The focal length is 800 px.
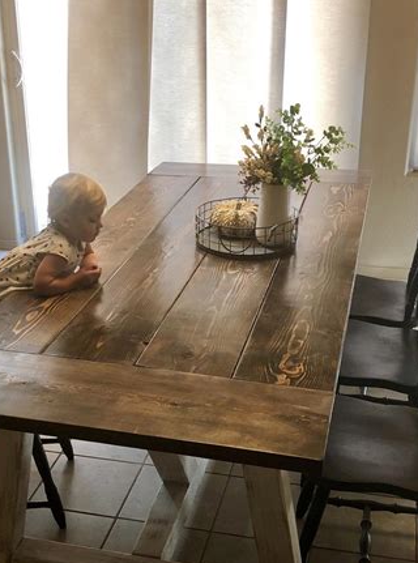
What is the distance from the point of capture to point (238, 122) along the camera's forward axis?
408cm

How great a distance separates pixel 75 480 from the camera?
2.62 meters

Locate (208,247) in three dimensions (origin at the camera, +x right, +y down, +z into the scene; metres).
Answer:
(0.00, -0.11, 2.50)

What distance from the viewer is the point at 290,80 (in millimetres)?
3964

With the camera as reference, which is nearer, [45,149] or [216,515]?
[216,515]

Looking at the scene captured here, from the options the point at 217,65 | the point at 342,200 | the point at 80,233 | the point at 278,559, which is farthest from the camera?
the point at 217,65

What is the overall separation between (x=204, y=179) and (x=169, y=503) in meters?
1.48

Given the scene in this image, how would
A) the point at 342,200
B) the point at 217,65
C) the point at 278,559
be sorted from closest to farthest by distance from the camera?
1. the point at 278,559
2. the point at 342,200
3. the point at 217,65

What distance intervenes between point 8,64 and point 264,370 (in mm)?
3216

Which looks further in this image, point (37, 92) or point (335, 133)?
point (37, 92)

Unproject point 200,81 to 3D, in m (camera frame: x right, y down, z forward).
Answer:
(-0.04, -1.00, 4.09)

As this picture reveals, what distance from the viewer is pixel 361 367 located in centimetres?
249

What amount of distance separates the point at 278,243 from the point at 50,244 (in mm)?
738

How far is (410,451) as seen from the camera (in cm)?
203

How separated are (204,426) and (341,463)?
1.86 feet

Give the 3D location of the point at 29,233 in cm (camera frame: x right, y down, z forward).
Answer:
(-107, -29, 475)

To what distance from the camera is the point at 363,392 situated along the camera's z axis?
9.98ft

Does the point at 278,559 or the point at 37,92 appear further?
the point at 37,92

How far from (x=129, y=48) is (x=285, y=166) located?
6.93 feet

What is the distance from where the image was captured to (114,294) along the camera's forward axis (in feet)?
7.09

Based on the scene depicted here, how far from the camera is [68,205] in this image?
6.94ft

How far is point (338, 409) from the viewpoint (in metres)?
2.22

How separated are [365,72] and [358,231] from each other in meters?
1.56
